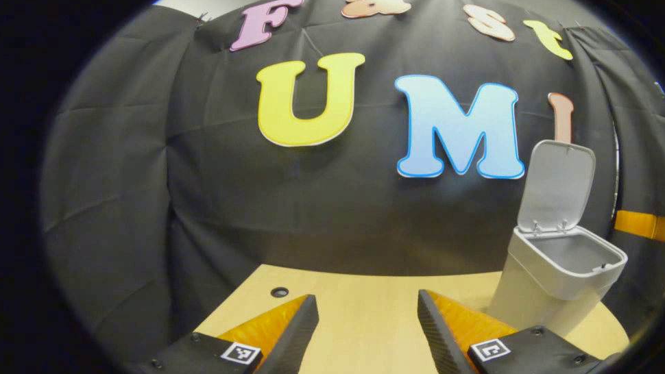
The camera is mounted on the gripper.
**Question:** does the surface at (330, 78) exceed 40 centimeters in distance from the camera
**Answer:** Yes

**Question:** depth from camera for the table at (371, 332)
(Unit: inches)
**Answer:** 15.5 inches or so.

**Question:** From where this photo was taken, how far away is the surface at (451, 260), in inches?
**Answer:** Around 21.9 inches.

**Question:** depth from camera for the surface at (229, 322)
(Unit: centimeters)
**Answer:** 41.9 centimeters from the camera.

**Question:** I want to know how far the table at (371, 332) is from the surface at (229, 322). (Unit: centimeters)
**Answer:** Just about 36.6 centimeters.

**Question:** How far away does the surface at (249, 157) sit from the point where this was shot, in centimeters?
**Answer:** That's 71.5 centimeters.

